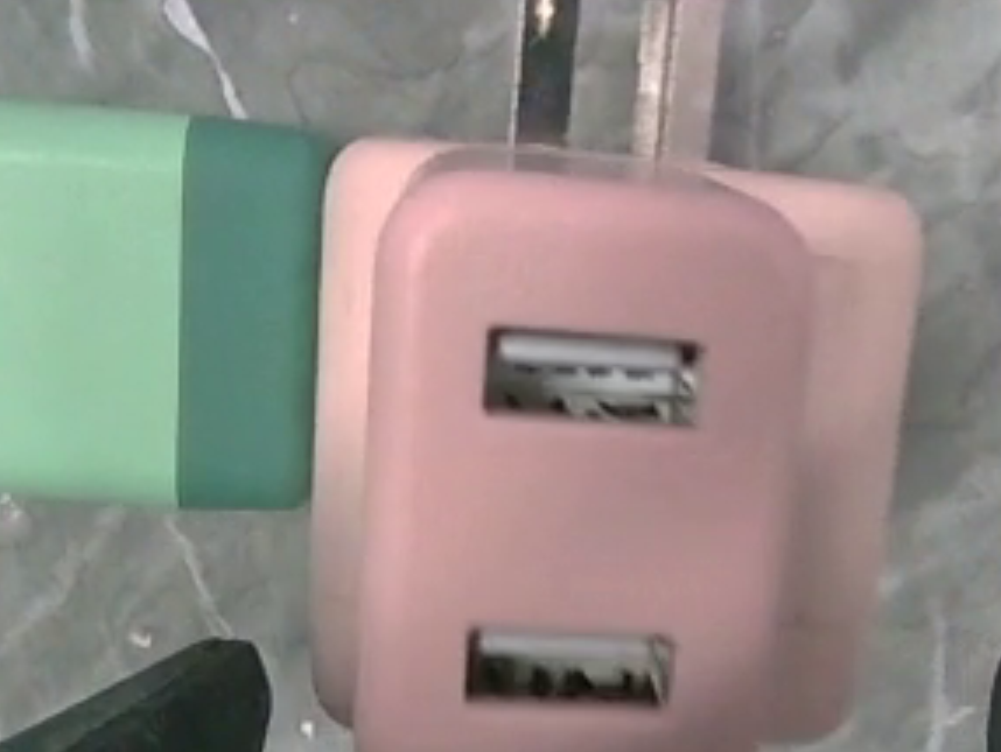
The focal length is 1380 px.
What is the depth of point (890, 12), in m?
0.178
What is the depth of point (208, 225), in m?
0.137
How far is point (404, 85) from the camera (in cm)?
16.9
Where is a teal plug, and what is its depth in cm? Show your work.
Position in the image: (89, 281)
Opposite edges: (64, 499), (97, 109)
Size in pixels = √((97 - 64)² + (499 - 109)²) = 391 px
True size ≈ 4.0 cm
Distance = focal length × true size / size in pixels = 1380 × 4.0 / 391 = 14.1 cm
